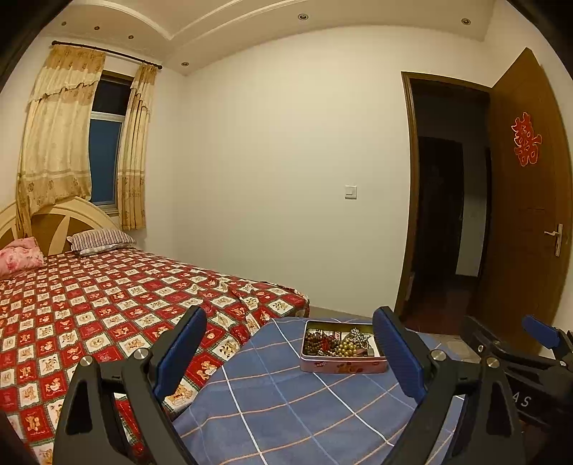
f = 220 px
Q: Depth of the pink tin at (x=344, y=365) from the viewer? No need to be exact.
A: 0.4 m.
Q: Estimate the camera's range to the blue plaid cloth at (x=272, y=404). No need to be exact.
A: 0.3 m.
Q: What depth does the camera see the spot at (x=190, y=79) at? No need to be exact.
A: 2.1 m.
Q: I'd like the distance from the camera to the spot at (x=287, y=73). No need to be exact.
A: 1.6 m.
